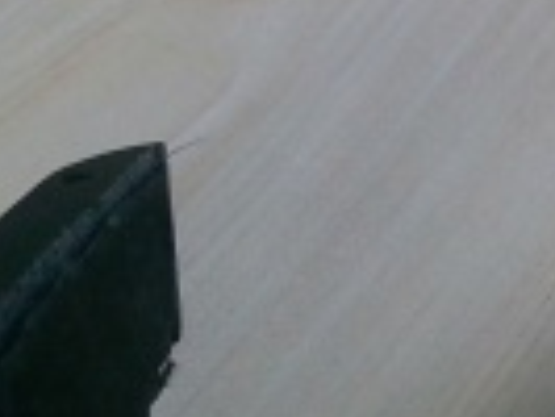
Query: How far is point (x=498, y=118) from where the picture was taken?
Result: around 166 mm
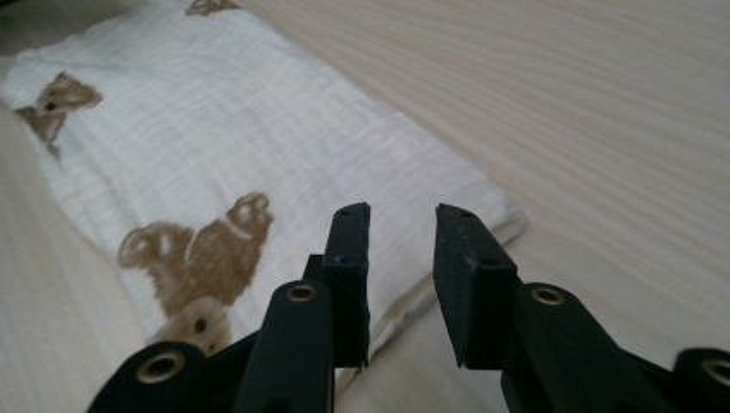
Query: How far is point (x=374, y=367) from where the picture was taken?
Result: around 132 mm
